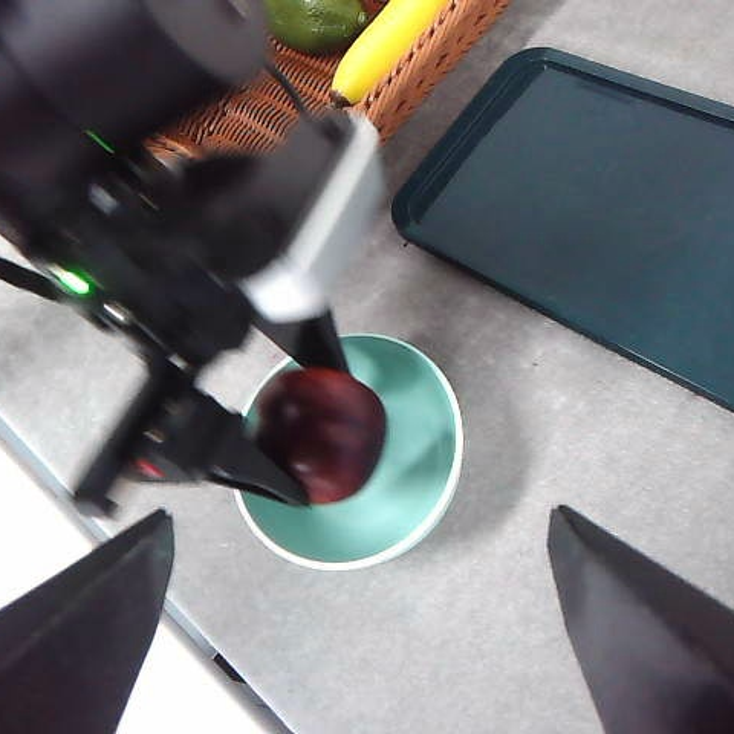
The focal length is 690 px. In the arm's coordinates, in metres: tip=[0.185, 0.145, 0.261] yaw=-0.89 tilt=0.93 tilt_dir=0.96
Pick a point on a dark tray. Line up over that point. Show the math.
Dark tray: at (655, 214)
Going straight down, the gripper lands at: (536, 666)
Gap right in the picture: about 0.094 m
Gap up in the picture: about 0.232 m
Picture right, in the arm's axes = (cos(yaw), sin(yaw)) = (cos(-0.89), sin(-0.89)) = (0.629, -0.777)
Picture up, in the arm's axes = (-sin(yaw), cos(yaw)) = (0.777, 0.629)
Move = gap right * picture right + gap up * picture up = 0.094 * (0.629, -0.777) + 0.232 * (0.777, 0.629) = (0.239, 0.073) m
New position = tip + move = (0.185, 0.145) + (0.239, 0.073) = (0.424, 0.218) m
Length of the move = sqrt(0.239^2 + 0.073^2) = 0.250 m
Lined up before moving (within 0.02 m)? 0.250 >= 0.02, so no
